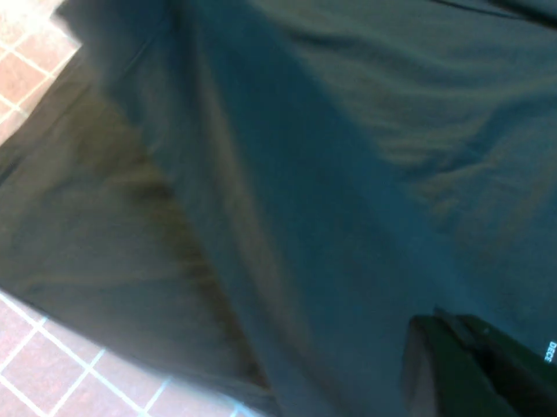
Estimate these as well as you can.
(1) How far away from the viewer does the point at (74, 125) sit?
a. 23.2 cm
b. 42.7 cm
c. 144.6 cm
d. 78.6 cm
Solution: b. 42.7 cm
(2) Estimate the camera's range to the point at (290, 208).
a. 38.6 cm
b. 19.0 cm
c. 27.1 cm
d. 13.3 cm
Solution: a. 38.6 cm
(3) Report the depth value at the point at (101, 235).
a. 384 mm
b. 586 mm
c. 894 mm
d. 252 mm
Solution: a. 384 mm
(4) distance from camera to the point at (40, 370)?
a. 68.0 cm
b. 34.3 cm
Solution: b. 34.3 cm
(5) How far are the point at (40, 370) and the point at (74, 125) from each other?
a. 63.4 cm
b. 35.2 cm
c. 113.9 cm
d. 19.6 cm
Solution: d. 19.6 cm
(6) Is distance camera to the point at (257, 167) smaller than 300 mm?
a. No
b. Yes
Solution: a. No
